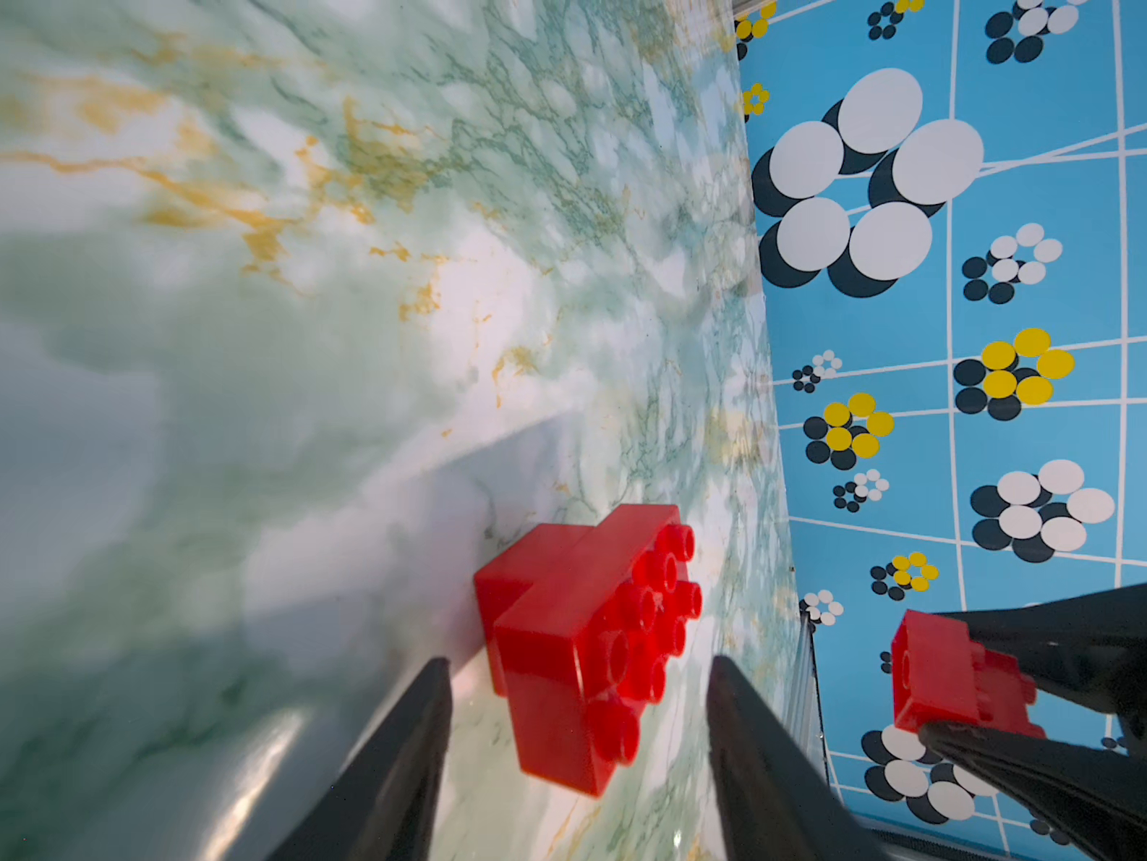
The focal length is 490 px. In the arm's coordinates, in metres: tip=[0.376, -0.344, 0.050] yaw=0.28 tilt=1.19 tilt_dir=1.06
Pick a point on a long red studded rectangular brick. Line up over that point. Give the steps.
Long red studded rectangular brick: pixel (573, 638)
Going straight down, the gripper lands at: (570, 681)
Error right in the image ≈ -0.007 m
Error up in the image ≈ 0.009 m
Image right, in the arm's axes = (cos(yaw), sin(yaw)) = (cos(0.28), sin(0.28)) = (0.961, 0.276)
Image up, in the arm's axes = (-sin(yaw), cos(yaw)) = (-0.276, 0.961)
Move = error right × image right + error up × image up = -0.007 × (0.961, 0.276) + 0.009 × (-0.276, 0.961) = (-0.009, 0.007) m
Target = tip + move = (0.376, -0.344) + (-0.009, 0.007) = (0.367, -0.337) m
Length of the move = √((-0.009)² + 0.007²) = 0.011 m
Already lined up (within 0.02 m)? 0.011 < 0.02, so yes
